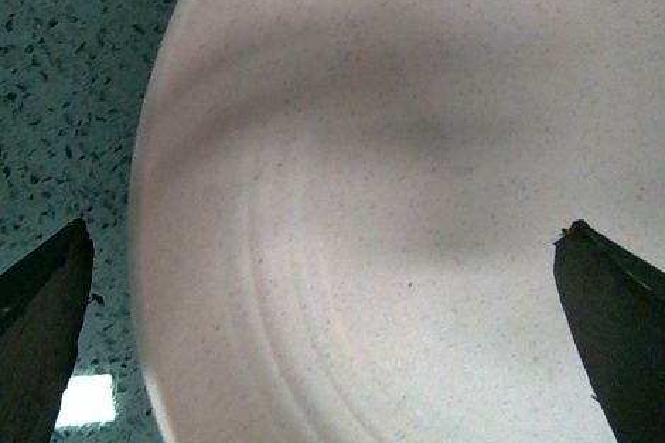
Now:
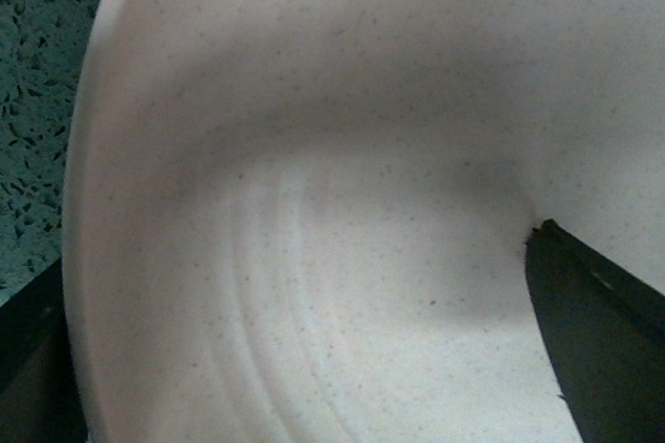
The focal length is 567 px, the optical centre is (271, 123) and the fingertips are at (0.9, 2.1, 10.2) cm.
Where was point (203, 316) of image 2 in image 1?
[224, 284]
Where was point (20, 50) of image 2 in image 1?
[91, 86]
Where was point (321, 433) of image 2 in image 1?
[320, 399]
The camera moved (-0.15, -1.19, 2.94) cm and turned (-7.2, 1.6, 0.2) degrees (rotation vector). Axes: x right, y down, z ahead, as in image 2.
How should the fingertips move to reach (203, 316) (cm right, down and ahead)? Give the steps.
Match in image 1: (224, 284)
Lens distortion: small
Corrected for the turn = (224, 284) rotated by (7.2, -1.6, -0.2) degrees = (210, 210)
Shift in y = 210 - 316 = -106 px
Pixels from centre = 210 - 123 = 87 px
Depth = (focal length · move down - pixels from centre · move ahead) / shift = (567 · (-1.19) - 87 · 2.94) / (-106) = (-674.73 - 255.78) / (-106) = -930.51 / (-106) = 8.8 cm
Right of the camera = (x - centre x) · depth / focal length = (203 - 271) · 8.8 / 567 = -1.1 cm
Down from the camera = (y - centre y) · depth / focal length = (316 - 123) · 8.8 / 567 = 3.0 cm
Offset = (right, down, depth) - fingertips = (-1.1, 3.0, 8.8) - (0.9, 2.1, 10.2) = (-2.0, 0.9, -1.4) cm
Would the fingertips close on that exact spot? yes
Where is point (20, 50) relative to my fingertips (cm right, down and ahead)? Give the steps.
Match in image 1: (91, 86)
Lens distortion: small
Corrected for the turn = (91, 86) rotated by (7.2, -1.6, -0.2) degrees = (70, 13)
Shift in x = 70 - 20 = 50 px
Pixels from centre = 70 - 271 = -201 px
Depth = (focal length · move right - pixels from centre · move ahead) / shift = (567 · (-0.15) - (-201) · 2.94) / 50 = (-85.05 - (-590.94)) / 50 = 505.89 / 50 = 10.1 cm
Right of the camera = (x - centre x) · depth / focal length = (20 - 271) · 10.1 / 567 = -4.5 cm
Down from the camera = (y - centre y) · depth / focal length = (50 - 123) · 10.1 / 567 = -1.3 cm
Offset = (right, down, depth) - fingertips = (-4.5, -1.3, 10.1) - (0.9, 2.1, 10.2) = (-5.4, -3.4, -0.1) cm
Would the fingertips close on that exact spot? no
